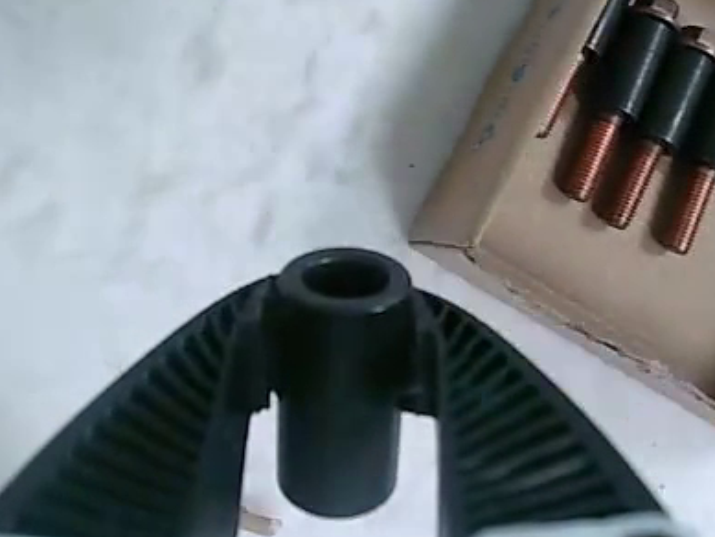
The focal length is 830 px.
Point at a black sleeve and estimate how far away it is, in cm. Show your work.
Pixel: (337, 385)
Endpoints: (341, 249), (364, 513)
Size in the image = sqrt((364 - 341)^2 + (513 - 249)^2) = 265 px
Actual size: about 4.2 cm
Distance from the camera = focal length * actual size / size in the image = 830 * 4.2 / 265 = 13.2 cm
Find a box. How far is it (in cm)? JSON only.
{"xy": [511, 135], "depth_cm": 23.6}
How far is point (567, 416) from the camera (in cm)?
9.9
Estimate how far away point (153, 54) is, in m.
0.252
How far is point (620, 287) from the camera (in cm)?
28.8
